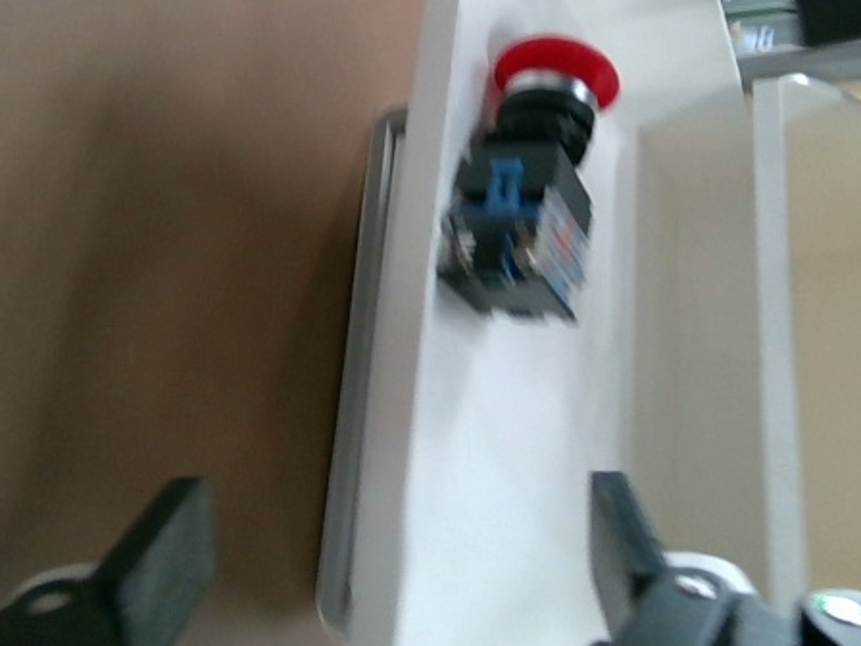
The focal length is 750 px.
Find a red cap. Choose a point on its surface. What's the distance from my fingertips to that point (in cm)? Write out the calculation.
Where the fingertips would meet: pixel (403, 499), depth: about 16.4 cm
Red cap: pixel (569, 56), depth: about 23.3 cm
Forward = object depth - fingertip depth = 23.3 - 16.4 = 6.9 cm
Right of the fingertips: about 4.8 cm
Down from the fingertips: about -11.3 cm
Total distance = sqrt(forward^2 + right^2 + down^2) = sqrt(6.9^2 + 4.8^2 + (-11.3)^2) = 14.1 cm
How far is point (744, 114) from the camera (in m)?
0.369
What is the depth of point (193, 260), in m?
0.310
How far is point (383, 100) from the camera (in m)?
0.456
